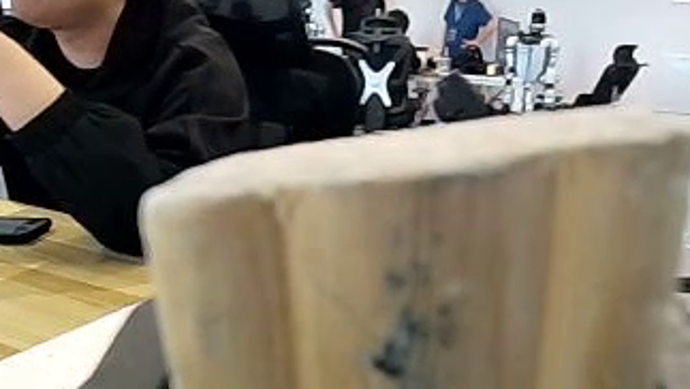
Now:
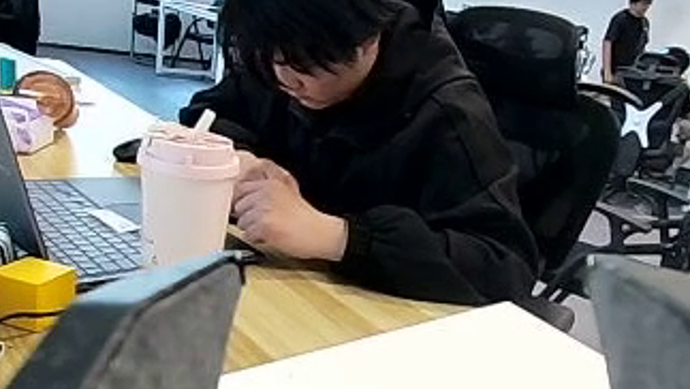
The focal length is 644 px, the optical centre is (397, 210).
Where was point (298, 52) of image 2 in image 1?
moved
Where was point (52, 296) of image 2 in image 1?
out of view
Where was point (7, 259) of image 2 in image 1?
out of view
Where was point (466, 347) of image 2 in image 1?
hidden
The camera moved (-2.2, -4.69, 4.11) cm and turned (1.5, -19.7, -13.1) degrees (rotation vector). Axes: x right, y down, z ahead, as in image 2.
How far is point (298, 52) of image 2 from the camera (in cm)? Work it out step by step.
Match in image 1: it moved, so can't triangulate
Estimated depth ≈ 70.0 cm
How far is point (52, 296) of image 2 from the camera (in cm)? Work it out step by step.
Match in image 1: out of view, so can't triangulate
Estimated depth ≈ 49.8 cm
